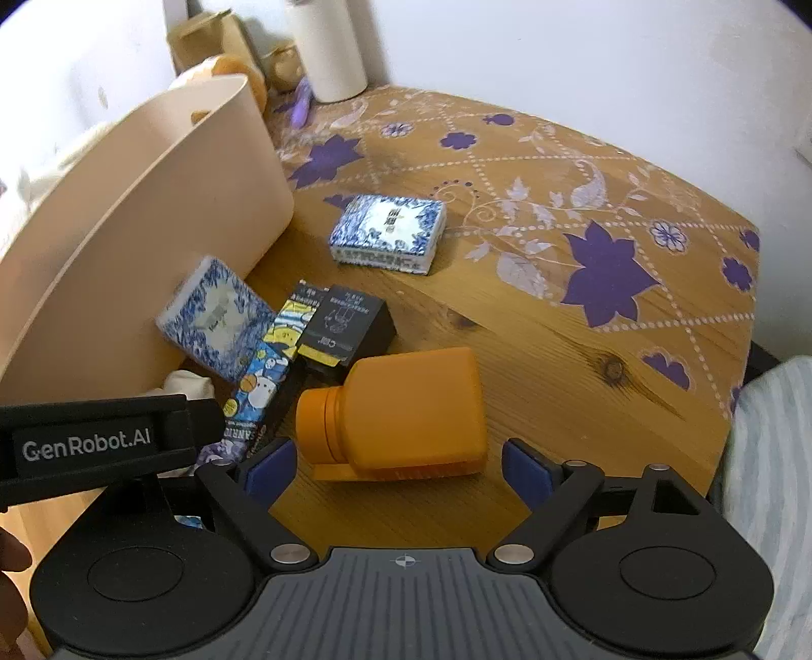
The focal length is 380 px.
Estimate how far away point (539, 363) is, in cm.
18.8
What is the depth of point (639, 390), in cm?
17.2
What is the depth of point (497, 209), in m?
0.24
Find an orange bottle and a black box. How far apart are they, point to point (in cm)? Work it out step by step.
Orange bottle: pixel (407, 416), depth ≈ 14.8 cm
Black box: pixel (350, 326), depth ≈ 17.9 cm
Gap in the image plane ≈ 4.6 cm
Depth gap = 17.9 − 14.8 = 3.1 cm
Distance = √(gap in the image plane² + depth gap²) = √(4.6² + 3.1²) = 5.5 cm
